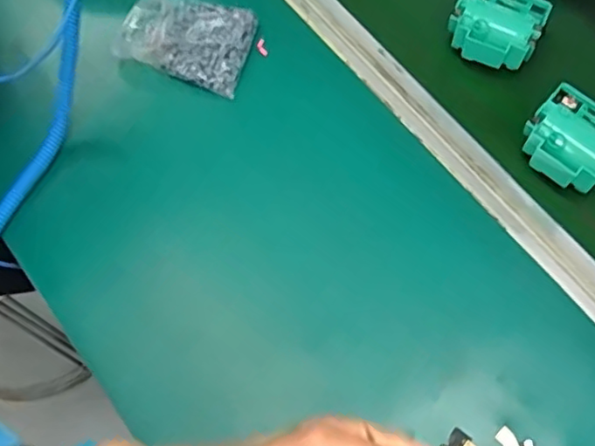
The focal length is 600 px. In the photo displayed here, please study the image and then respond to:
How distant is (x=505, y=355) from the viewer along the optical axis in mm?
400

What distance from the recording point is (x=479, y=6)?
1.639ft

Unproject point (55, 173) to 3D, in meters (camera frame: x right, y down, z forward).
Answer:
(-0.181, -0.036, 0.478)

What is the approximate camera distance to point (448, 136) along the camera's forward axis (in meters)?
0.480

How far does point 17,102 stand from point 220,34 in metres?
0.178

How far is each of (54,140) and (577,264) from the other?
40.3cm

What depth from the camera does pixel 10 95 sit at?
0.519 metres

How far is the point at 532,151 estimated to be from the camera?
446 mm

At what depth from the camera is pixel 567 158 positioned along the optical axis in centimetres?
43.8

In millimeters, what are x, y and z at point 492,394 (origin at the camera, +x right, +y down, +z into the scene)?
(134, 118, 392)

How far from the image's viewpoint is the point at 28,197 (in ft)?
1.529

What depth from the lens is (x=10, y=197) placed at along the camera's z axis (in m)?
0.453

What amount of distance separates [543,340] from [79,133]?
1.252ft

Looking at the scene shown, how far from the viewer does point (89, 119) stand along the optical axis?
493 millimetres

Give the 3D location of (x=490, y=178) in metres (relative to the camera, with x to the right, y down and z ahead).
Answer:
(0.154, -0.034, 0.462)

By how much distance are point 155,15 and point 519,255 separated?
35.4cm
